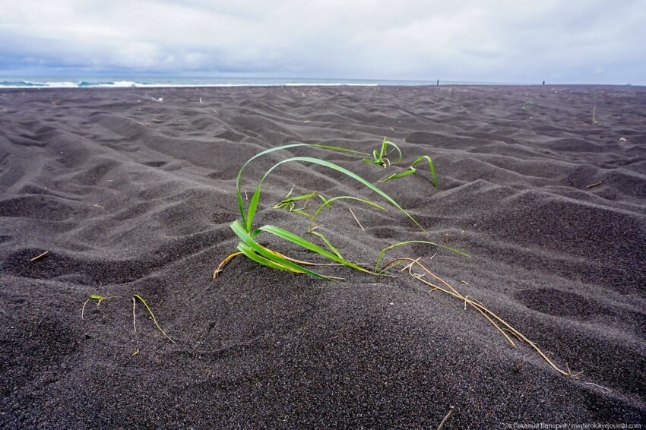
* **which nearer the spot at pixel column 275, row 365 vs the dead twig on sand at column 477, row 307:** spot at pixel column 275, row 365
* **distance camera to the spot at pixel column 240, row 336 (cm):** 59
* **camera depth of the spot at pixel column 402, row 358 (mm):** 533
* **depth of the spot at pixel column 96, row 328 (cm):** 63
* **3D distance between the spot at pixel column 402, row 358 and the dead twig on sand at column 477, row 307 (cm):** 22
